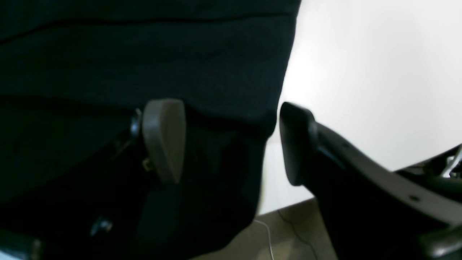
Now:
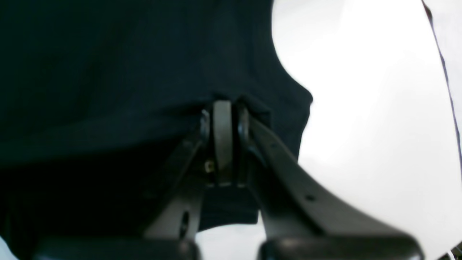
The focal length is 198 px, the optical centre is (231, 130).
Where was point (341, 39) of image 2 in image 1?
out of view
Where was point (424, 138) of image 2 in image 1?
out of view
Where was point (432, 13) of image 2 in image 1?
out of view
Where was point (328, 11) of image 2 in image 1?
out of view
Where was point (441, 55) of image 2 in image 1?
out of view
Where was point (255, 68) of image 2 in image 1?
out of view
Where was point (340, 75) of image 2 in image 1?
out of view
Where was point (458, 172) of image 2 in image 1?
out of view
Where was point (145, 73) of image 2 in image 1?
out of view
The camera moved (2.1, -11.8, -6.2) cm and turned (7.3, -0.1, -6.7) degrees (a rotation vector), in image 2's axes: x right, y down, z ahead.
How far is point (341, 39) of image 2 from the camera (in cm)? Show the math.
Match in image 1: out of view, so can't triangulate
Depth by eye ≈ 24.5 cm
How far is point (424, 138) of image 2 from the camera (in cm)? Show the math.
Match in image 1: out of view, so can't triangulate
Depth by eye ≈ 25.9 cm
